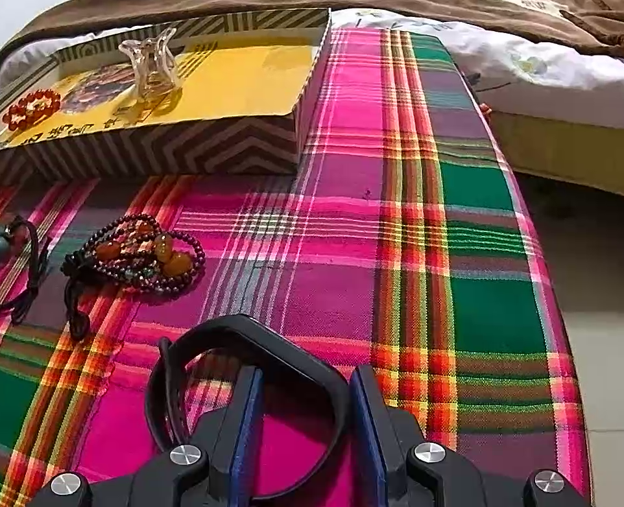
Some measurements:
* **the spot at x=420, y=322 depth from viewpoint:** 6 inches.
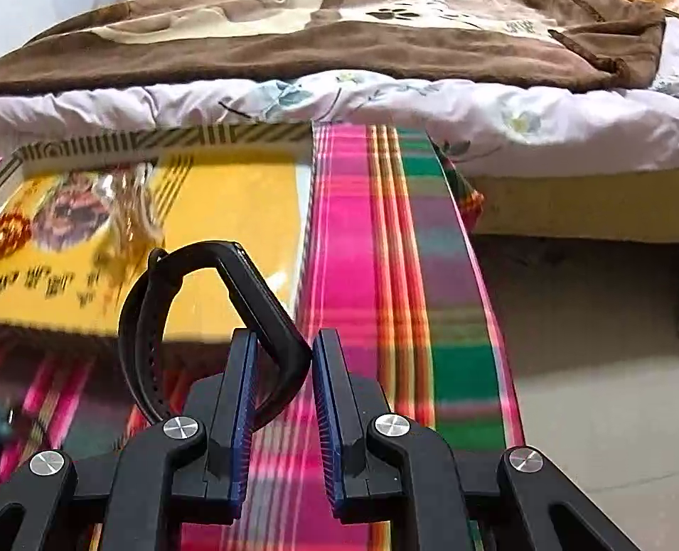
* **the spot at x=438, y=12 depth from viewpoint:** 40 inches.
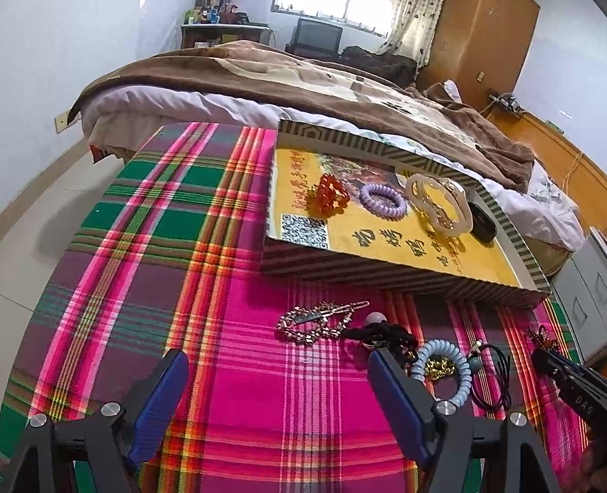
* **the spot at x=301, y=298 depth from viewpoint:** 7 inches.
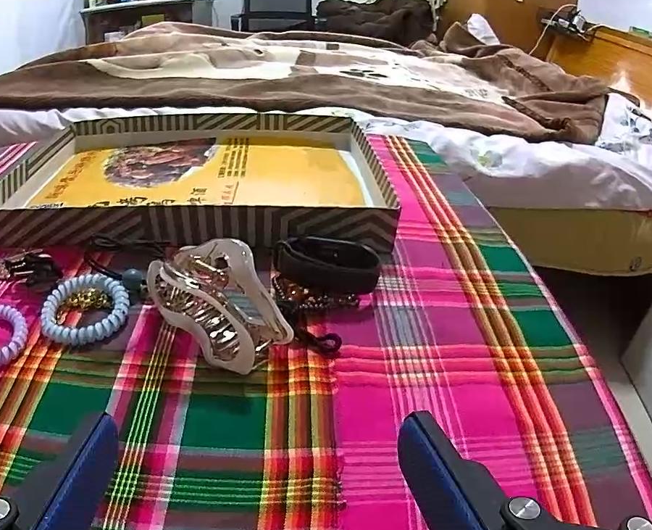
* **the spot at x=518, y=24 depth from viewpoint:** 74 inches.
